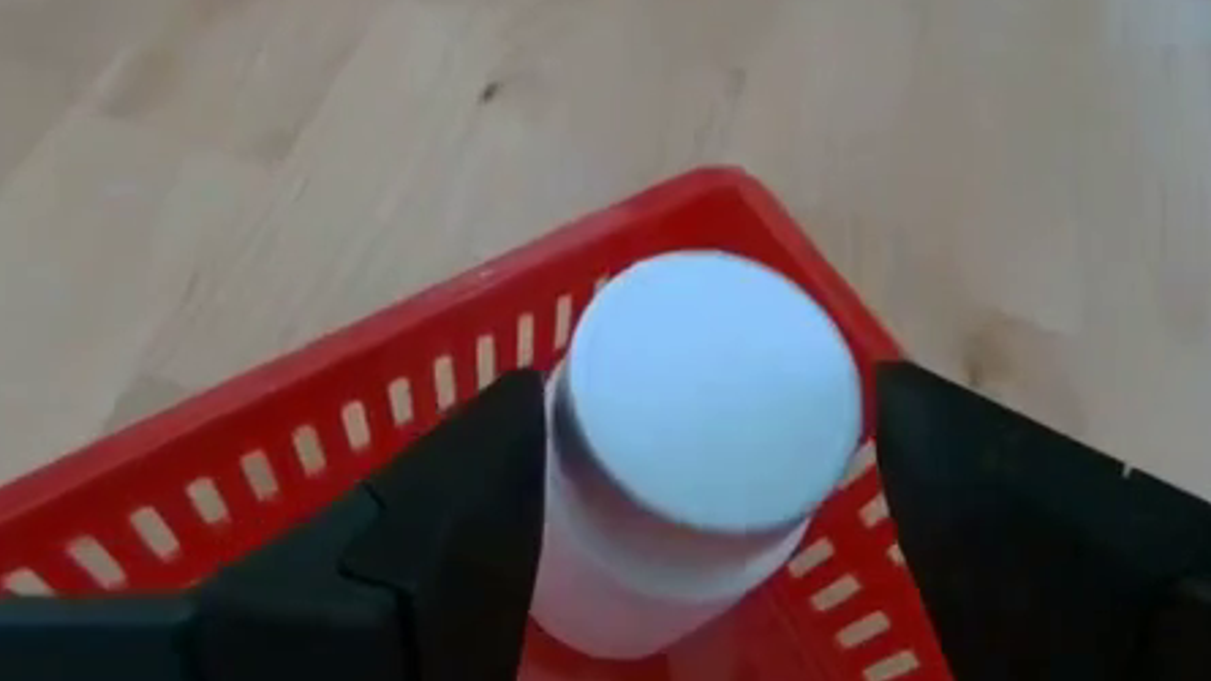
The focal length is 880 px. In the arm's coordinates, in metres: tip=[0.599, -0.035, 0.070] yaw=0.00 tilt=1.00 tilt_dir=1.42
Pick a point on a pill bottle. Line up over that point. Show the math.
Pill bottle: at (703, 453)
Spot straight below the gripper: (704, 391)
Error right in the picture ≈ -0.003 m
Error up in the picture ≈ -0.012 m
Picture right, in the arm's axes = (cos(yaw), sin(yaw)) = (cos(0.00), sin(0.00)) = (1.000, 0.000)
Picture up, in the arm's axes = (-sin(yaw), cos(yaw)) = (0.000, 1.000)
Move = error right * picture right + error up * picture up = -0.003 * (1.000, 0.000) + (-0.012) * (0.000, 1.000) = (-0.003, -0.012) m
Target = tip + move = (0.599, -0.035) + (-0.003, -0.012) = (0.596, -0.047) m
Distance to move = sqrt((-0.003)^2 + (-0.012)^2) = 0.012 m
Already lined up (within 0.02 m)? 0.012 < 0.02, so yes
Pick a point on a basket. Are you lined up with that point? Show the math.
Basket: at (398, 393)
Spot straight below the gripper: (704, 391)
Error right in the picture ≈ -0.038 m
Error up in the picture ≈ 0.007 m
Picture right, in the arm's axes = (cos(yaw), sin(yaw)) = (cos(0.00), sin(0.00)) = (1.000, 0.000)
Picture up, in the arm's axes = (-sin(yaw), cos(yaw)) = (0.000, 1.000)
Move = error right * picture right + error up * picture up = -0.038 * (1.000, 0.000) + 0.007 * (0.000, 1.000) = (-0.038, 0.007) m
Target = tip + move = (0.599, -0.035) + (-0.038, 0.007) = (0.561, -0.028) m
Distance to move = sqrt((-0.038)^2 + 0.007^2) = 0.039 m
Lined up (within 0.02 m)? 0.039 >= 0.02, so no
